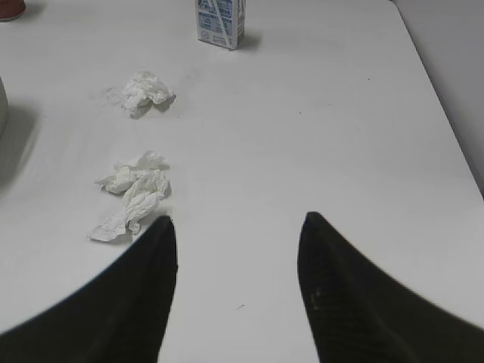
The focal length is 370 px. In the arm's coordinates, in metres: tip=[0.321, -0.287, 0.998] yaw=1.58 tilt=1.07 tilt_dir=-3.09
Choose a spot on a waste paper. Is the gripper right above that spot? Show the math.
Waste paper: at (134, 193)
Going straight down, the gripper lands at: (257, 360)
Gap right in the picture ≈ -0.115 m
Gap up in the picture ≈ 0.149 m
Picture right, in the arm's axes = (cos(yaw), sin(yaw)) = (cos(1.58), sin(1.58)) = (-0.009, 1.000)
Picture up, in the arm's axes = (-sin(yaw), cos(yaw)) = (-1.000, -0.009)
Move = gap right × picture right + gap up × picture up = -0.115 × (-0.009, 1.000) + 0.149 × (-1.000, -0.009) = (-0.148, -0.116) m
Goal = tip + move = (0.321, -0.287) + (-0.148, -0.116) = (0.173, -0.403) m
Distance to move = √((-0.148)² + (-0.116)²) = 0.188 m
Lined up (within 0.02 m)? 0.188 ≥ 0.02, so no
